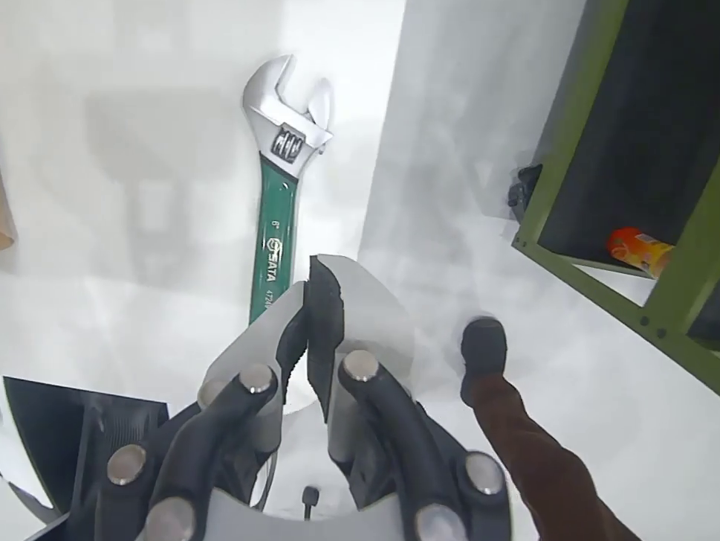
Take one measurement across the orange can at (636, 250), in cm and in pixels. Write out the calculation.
Real size ≈ 6.4 cm
Endpoints: (629, 266), (645, 234)
Apparent size = √((645 - 629)² + (266 - 234)²) = 36 px
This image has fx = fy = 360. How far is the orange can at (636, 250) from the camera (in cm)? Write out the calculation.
Distance = focal length · real size / apparent size = 360 · 6.4 / 36 = 64.0 cm
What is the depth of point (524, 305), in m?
0.85
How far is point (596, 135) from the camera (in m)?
0.58
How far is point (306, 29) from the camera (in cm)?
14.6
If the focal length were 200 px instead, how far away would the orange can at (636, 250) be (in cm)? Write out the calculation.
Distance = focal length · real size / apparent size = 200 · 6.4 / 36 = 35.6 cm
